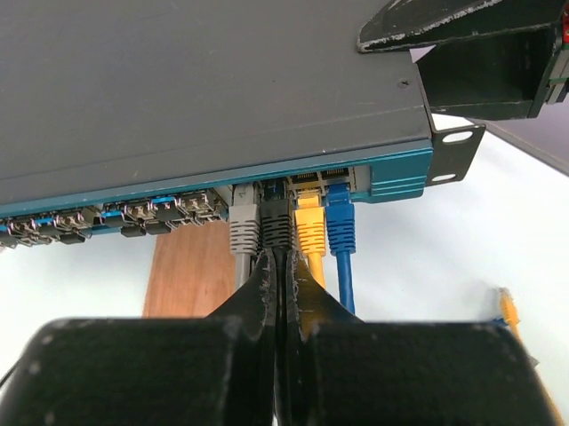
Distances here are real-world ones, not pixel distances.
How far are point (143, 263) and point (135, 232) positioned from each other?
358 millimetres

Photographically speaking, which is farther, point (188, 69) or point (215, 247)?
point (215, 247)

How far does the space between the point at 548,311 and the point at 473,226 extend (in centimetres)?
11.5

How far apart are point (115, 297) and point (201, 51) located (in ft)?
1.38

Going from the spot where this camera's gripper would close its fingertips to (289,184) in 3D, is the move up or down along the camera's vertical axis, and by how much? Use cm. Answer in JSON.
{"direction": "up", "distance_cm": 3.3}

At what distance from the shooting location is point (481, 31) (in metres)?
0.15

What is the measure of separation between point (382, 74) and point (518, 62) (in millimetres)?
84

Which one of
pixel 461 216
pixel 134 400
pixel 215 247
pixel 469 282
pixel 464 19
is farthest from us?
pixel 215 247

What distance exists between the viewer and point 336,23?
17.7 cm

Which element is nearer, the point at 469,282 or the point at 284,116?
the point at 284,116

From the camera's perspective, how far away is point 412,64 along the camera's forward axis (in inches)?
6.10

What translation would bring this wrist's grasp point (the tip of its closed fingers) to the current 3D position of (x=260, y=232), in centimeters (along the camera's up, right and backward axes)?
(1.0, -1.1, -1.0)

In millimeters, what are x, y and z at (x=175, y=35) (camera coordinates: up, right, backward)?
(107, -66, -204)

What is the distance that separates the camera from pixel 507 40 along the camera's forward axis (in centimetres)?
18.4

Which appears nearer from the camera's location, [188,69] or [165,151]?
[165,151]

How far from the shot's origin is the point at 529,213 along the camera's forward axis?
0.41 m

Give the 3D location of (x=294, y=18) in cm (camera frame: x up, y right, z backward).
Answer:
(10.7, 0.4, -18.6)

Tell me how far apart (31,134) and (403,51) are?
0.675 feet

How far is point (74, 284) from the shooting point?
524 millimetres

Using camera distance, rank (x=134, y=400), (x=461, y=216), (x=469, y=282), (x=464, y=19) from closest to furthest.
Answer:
(x=134, y=400), (x=464, y=19), (x=469, y=282), (x=461, y=216)

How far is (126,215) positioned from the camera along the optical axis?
17.0cm

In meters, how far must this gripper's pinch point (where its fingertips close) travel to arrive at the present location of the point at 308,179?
0.04

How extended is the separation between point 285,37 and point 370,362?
18.4 cm

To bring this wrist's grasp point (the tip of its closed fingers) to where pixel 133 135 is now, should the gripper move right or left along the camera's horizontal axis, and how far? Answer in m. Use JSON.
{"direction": "left", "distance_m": 0.077}

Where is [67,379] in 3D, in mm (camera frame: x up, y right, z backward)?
(-15, -20, -31)

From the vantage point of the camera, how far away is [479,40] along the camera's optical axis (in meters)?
0.19

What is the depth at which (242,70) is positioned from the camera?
0.584 feet
